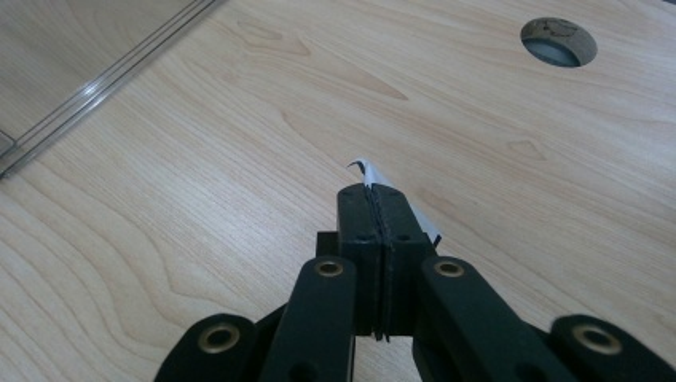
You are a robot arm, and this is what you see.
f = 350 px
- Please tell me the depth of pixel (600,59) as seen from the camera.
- ~22.6 cm.
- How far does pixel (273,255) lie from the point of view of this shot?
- ~16.6 cm.
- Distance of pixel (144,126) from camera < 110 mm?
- No.
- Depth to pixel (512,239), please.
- ~17.0 cm.
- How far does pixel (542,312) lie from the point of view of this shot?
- ~15.4 cm.
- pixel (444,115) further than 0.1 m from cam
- Yes.
